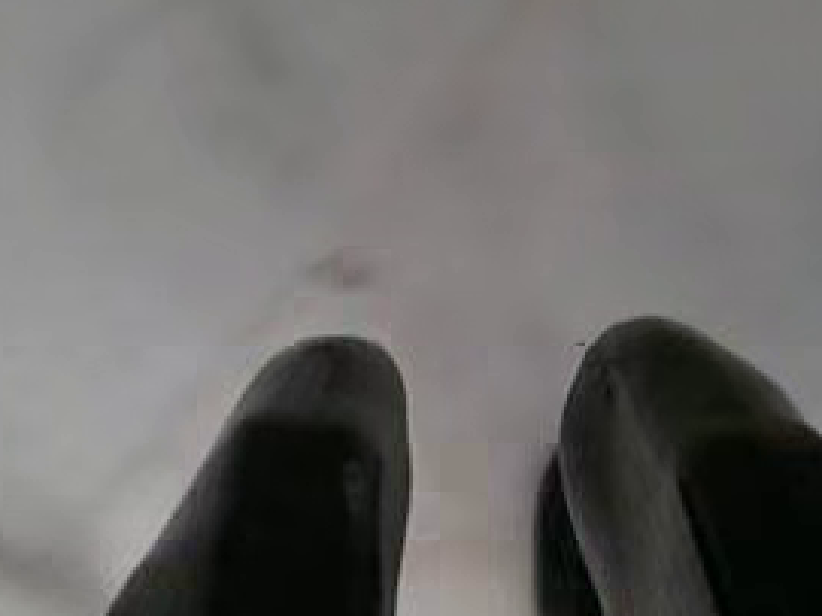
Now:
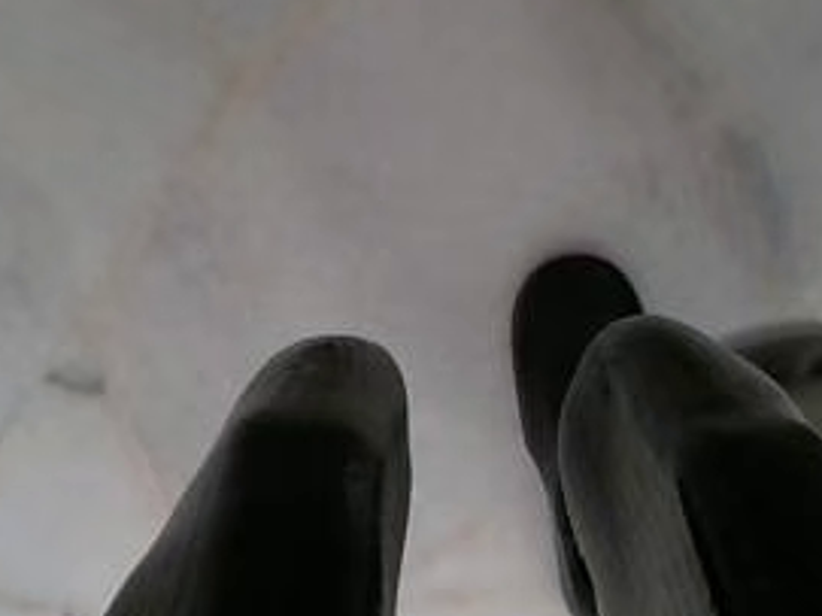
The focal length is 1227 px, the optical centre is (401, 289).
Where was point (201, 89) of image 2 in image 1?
[494, 7]
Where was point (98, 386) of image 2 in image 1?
[358, 287]
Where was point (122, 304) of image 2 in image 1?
[392, 207]
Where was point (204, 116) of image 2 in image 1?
[494, 34]
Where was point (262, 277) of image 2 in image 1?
[533, 193]
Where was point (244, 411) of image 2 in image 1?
on the gripper
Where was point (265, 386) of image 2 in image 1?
on the gripper
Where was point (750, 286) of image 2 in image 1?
out of view
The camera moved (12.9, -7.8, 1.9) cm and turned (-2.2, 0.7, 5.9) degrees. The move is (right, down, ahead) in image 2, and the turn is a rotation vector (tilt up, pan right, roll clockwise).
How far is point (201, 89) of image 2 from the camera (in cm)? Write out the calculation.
Same point in image 1: (494, 7)
Lens distortion: small
Corrected for the turn = (494, 7) rotated by (2.2, -0.7, -5.9) degrees = (448, -50)
Disparity in x = 448 - 201 = 247 px
Pixels from centre = 448 - 401 = 47 px
Depth = (focal length * move right - pixels from centre * move ahead) / disparity = (1227 * 12.9 - 47 * 1.9) / 247 = (15828.3 - 89.3) / 247 = 15739 / 247 = 63.7 cm
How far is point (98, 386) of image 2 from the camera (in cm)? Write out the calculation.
Same point in image 1: (358, 287)
Lens distortion: small
Corrected for the turn = (358, 287) rotated by (2.2, -0.7, -5.9) degrees = (341, 245)
Disparity in x = 341 - 98 = 243 px
Pixels from centre = 341 - 401 = -60 px
Depth = (focal length * move right - pixels from centre * move ahead) / disparity = (1227 * 12.9 - (-60) * 1.9) / 243 = (15828.3 - (-114)) / 243 = 15942.3 / 243 = 65.6 cm
